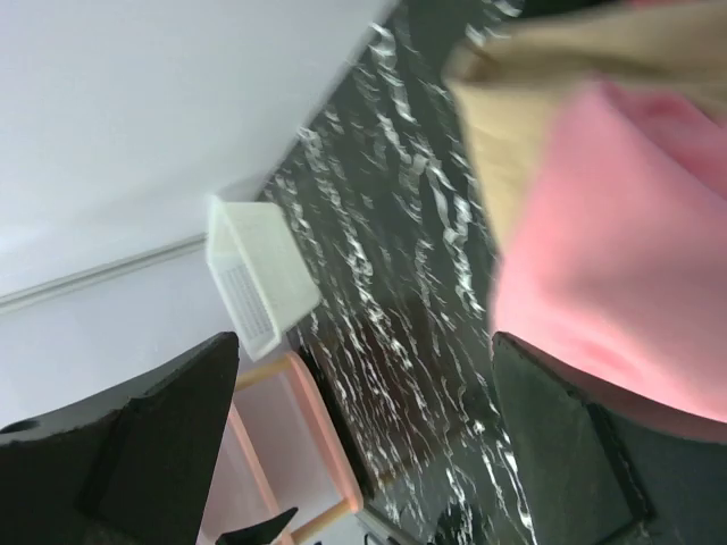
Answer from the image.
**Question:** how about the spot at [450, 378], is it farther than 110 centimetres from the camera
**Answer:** No.

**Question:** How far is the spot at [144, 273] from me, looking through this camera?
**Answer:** It's 98.5 centimetres away.

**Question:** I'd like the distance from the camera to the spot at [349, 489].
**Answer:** About 97.9 centimetres from the camera.

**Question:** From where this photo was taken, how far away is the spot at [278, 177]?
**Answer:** Maybe 73.9 centimetres.

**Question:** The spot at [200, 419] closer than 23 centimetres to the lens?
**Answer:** Yes.

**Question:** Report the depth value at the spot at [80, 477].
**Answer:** Its depth is about 6.5 centimetres.

